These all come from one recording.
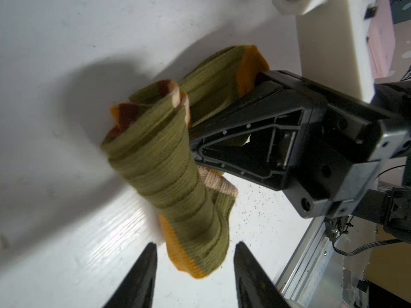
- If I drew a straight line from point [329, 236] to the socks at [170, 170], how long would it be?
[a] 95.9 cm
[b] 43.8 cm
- b
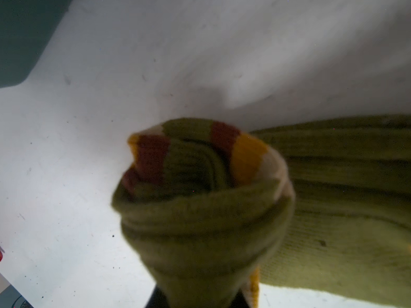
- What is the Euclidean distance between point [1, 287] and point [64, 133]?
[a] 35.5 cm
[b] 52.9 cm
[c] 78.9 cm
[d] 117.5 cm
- b
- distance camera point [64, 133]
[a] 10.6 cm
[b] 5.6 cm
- a
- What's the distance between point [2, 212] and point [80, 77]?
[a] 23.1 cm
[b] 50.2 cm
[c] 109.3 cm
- a
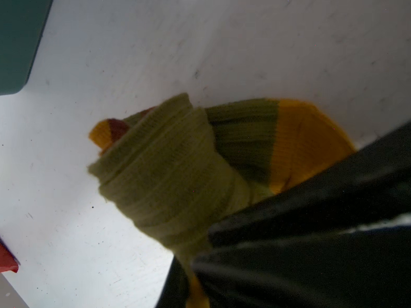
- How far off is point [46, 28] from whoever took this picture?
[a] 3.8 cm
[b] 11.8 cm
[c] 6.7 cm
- b
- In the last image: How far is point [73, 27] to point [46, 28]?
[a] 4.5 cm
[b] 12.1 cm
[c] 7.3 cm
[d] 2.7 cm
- d
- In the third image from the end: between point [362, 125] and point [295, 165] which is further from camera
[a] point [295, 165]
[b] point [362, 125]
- a
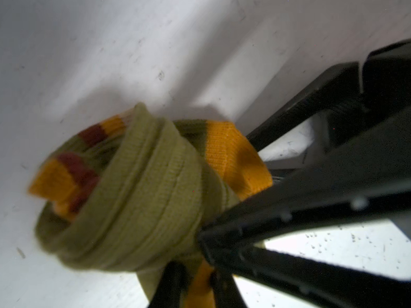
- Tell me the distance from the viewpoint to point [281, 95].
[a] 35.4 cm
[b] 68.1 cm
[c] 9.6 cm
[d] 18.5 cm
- c
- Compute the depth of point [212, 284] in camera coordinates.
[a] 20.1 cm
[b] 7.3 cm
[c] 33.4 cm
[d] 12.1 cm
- b
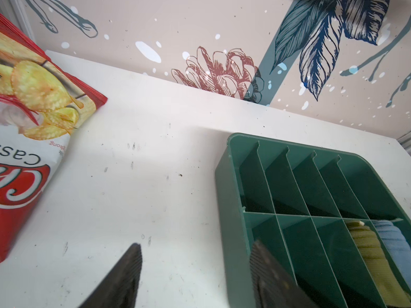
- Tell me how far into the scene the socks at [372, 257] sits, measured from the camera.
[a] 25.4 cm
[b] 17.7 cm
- a
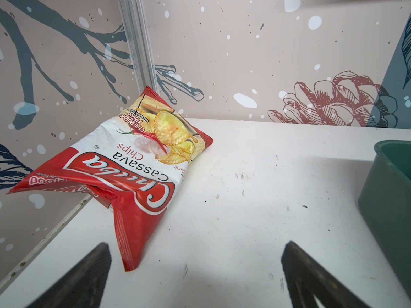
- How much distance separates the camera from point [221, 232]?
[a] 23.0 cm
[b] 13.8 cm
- a
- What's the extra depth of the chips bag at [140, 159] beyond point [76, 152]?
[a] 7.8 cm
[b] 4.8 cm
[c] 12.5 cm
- b
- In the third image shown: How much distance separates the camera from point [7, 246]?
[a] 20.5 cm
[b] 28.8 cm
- b
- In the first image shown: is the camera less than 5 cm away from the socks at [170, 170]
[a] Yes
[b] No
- b
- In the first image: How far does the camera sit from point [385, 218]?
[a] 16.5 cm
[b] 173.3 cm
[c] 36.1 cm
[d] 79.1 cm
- c
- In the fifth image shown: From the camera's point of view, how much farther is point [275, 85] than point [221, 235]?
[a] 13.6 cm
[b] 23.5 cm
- b
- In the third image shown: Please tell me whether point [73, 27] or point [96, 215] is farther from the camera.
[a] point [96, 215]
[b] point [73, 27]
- a
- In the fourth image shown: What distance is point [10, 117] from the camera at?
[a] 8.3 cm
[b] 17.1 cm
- a
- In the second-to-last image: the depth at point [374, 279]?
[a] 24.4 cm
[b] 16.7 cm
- a
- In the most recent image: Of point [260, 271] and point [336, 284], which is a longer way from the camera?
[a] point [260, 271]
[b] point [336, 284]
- a
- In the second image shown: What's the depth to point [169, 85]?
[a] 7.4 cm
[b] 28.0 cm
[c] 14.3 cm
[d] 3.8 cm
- a
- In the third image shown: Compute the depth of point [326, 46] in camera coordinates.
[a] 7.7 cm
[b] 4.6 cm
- a
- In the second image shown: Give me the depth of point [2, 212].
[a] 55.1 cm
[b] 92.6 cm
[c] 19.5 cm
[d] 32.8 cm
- c
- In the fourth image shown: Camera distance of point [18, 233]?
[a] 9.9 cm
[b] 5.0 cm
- a
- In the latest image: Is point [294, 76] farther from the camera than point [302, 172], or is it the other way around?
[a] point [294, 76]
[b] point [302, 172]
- a
